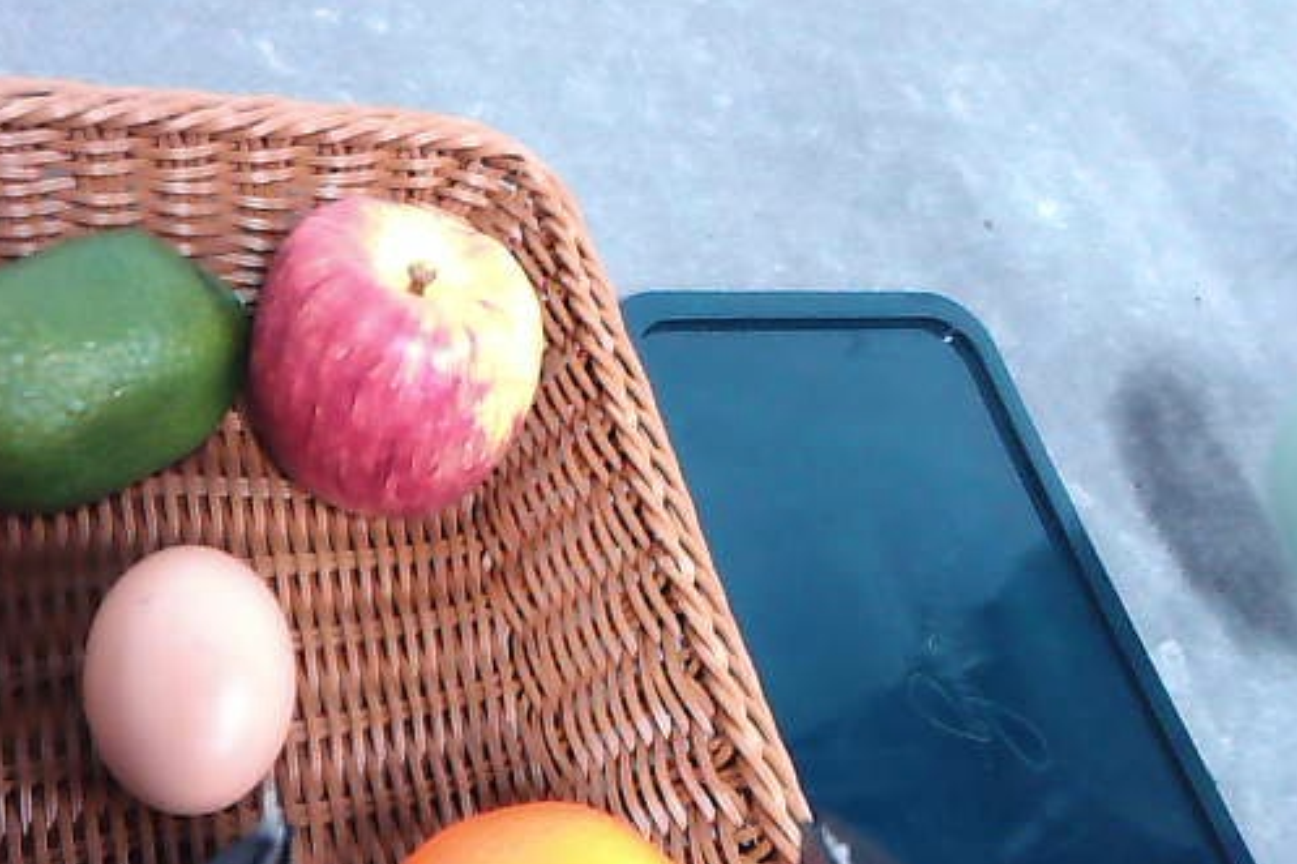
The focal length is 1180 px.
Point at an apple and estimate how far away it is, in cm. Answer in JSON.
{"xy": [395, 369], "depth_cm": 26.7}
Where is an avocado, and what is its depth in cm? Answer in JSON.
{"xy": [74, 369], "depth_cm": 25.6}
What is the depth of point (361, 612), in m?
0.308
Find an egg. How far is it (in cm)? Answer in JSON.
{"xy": [191, 677], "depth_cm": 24.4}
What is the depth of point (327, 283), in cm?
26.9
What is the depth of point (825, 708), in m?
0.353
